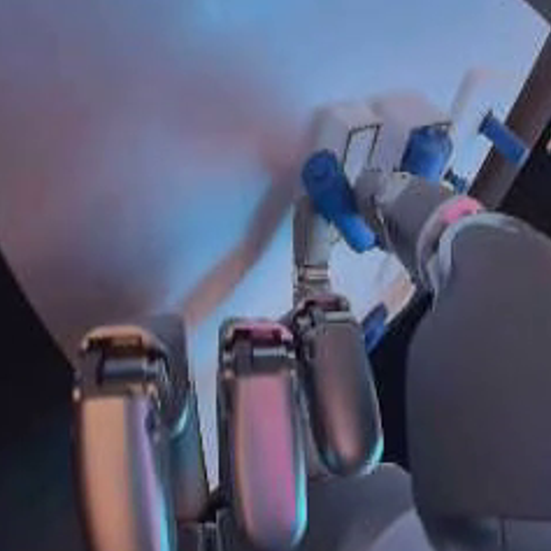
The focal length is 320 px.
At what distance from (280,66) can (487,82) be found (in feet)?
0.591

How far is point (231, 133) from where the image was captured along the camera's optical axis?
0.324 feet

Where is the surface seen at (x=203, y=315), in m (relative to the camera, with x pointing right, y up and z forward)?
(-0.033, -0.014, 0.143)

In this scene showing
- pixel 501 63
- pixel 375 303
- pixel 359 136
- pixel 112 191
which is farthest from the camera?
pixel 375 303

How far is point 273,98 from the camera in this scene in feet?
0.326

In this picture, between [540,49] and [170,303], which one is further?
[540,49]

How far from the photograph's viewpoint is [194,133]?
9.1 centimetres

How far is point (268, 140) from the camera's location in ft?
0.358

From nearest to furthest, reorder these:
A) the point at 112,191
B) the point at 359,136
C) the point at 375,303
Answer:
the point at 112,191 < the point at 359,136 < the point at 375,303

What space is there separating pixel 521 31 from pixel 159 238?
0.267m

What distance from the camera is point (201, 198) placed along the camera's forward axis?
0.350 feet

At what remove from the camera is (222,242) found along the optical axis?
0.125 m

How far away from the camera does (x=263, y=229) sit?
0.136m

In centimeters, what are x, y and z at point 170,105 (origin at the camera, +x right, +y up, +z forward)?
(-3.0, 3.6, 8.2)

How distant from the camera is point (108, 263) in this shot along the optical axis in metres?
0.097

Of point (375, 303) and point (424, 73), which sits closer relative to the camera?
point (424, 73)

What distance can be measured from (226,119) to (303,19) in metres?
0.034

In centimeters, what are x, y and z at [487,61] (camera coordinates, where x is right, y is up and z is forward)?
(13.3, 12.0, 15.7)

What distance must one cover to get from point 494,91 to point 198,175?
232 millimetres

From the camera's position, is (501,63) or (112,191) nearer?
(112,191)

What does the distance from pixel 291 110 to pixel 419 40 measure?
2.75 inches

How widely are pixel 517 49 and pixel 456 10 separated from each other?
12.3 centimetres

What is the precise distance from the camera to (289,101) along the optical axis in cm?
10.3
